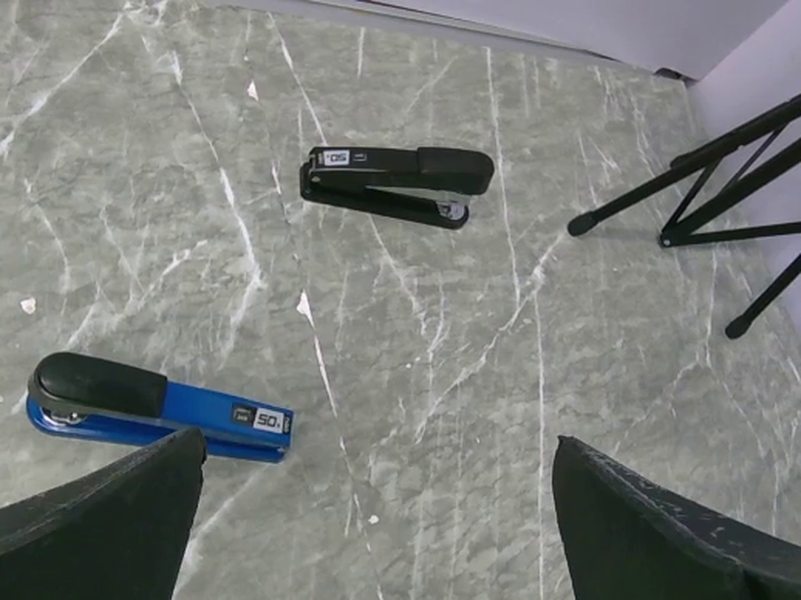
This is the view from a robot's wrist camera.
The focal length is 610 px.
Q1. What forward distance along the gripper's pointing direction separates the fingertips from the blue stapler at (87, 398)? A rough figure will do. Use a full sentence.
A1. Measured along the approach axis, the fingertips are short of the blue stapler by 0.11 m.

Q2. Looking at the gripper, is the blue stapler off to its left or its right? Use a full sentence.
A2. From the hand's current position, the blue stapler is to the left.

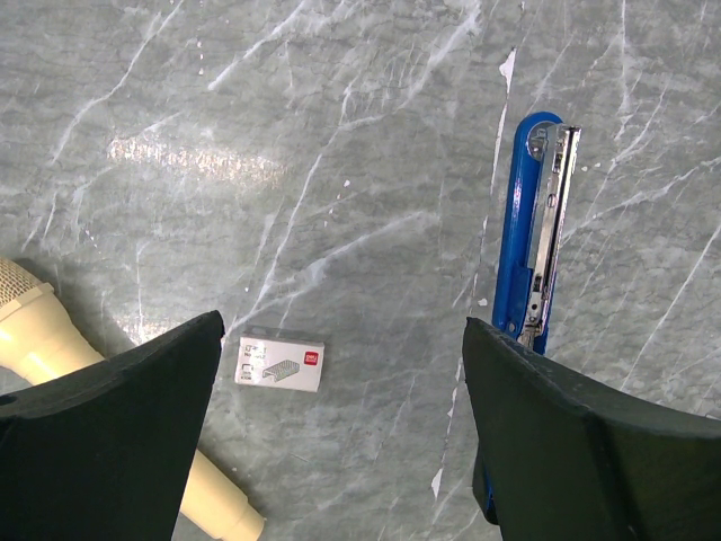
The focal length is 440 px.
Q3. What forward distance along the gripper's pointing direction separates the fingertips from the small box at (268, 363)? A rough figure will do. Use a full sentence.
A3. Measured along the approach axis, the fingertips are short of the small box by 0.05 m.

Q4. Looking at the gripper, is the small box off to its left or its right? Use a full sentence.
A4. From the hand's current position, the small box is to the left.

